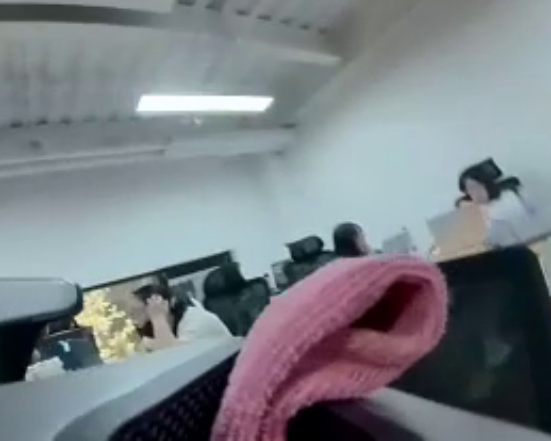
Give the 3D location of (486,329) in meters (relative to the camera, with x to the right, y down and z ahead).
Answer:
(0.270, 0.144, 0.371)

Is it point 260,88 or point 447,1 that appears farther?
point 260,88

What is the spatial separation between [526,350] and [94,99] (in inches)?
128.45

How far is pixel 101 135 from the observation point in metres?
2.63

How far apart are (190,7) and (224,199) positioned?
93.21 inches

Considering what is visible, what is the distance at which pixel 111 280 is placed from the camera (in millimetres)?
3038

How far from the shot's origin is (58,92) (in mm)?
2308

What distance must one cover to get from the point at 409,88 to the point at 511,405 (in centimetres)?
275.3

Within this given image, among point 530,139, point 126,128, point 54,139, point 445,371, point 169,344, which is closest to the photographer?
point 445,371

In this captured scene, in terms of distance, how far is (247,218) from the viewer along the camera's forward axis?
4095 millimetres

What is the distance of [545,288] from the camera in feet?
1.07

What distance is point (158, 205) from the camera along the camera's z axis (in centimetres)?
347.2

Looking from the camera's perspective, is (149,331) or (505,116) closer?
(149,331)

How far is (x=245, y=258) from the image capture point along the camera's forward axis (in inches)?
155.00

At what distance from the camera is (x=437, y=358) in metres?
0.41

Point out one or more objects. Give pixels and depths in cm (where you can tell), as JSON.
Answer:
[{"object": "chair", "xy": [511, 337], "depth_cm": 34.4}, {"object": "pink cloth", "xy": [318, 363]}]

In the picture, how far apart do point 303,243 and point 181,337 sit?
1405 mm

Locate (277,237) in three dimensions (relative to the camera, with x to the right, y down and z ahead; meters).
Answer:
(0.030, 0.227, 4.253)
